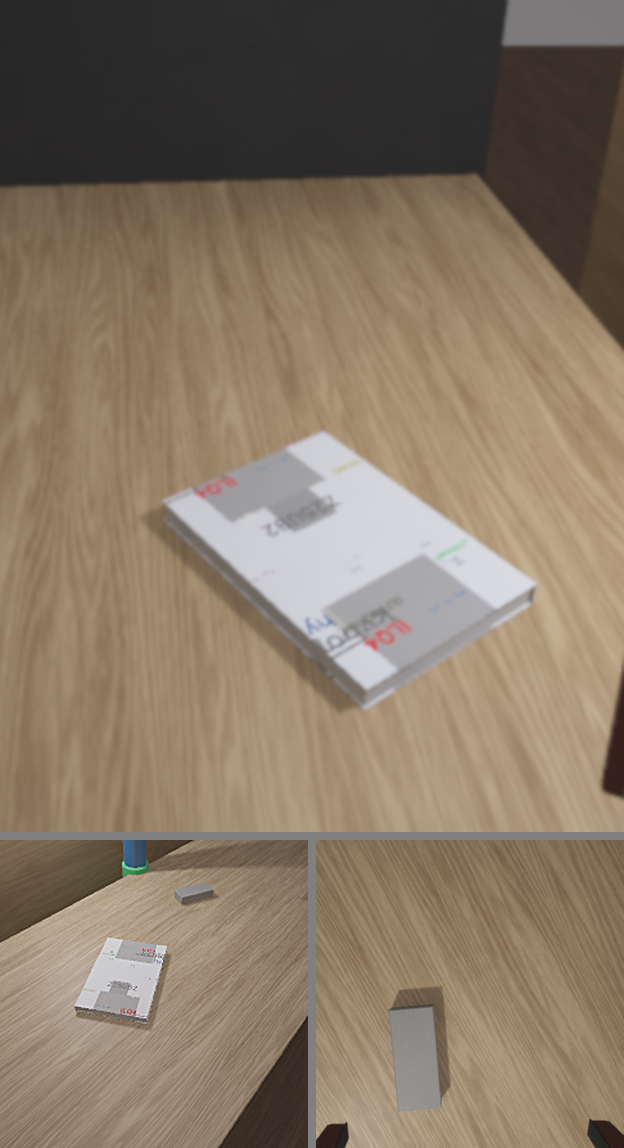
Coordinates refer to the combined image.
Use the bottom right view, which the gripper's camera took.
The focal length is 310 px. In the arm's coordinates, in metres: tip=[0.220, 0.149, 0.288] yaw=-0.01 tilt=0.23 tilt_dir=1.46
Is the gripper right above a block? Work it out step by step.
Block: at (415, 1057)
Where the gripper would land: (446, 1029)
Gap right in the picture: about -0.033 m
Gap up in the picture: about -0.024 m
Picture right, in the arm's axes = (cos(yaw), sin(yaw)) = (cos(-0.01), sin(-0.01)) = (1.000, -0.010)
Picture up, in the arm's axes = (-sin(yaw), cos(yaw)) = (0.010, 1.000)
Move = gap right * picture right + gap up * picture up = -0.033 * (1.000, -0.010) + (-0.024) * (0.010, 1.000) = (-0.033, -0.024) m
Goal = tip + move = (0.220, 0.149) + (-0.033, -0.024) = (0.187, 0.125) m
Length of the move = sqrt((-0.033)^2 + (-0.024)^2) = 0.041 m
Lined up (within 0.02 m)? 0.041 >= 0.02, so no
